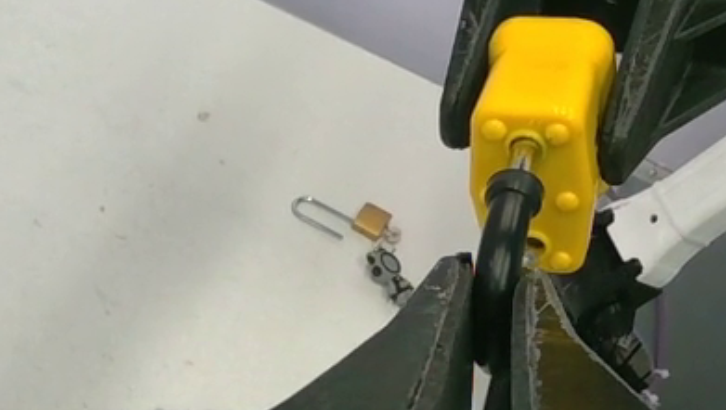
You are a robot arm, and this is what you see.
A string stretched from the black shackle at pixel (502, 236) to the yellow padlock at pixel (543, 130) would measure 2.6 centimeters.
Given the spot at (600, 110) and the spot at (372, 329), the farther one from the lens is the spot at (372, 329).
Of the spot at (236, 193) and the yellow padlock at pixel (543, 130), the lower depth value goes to the yellow padlock at pixel (543, 130).
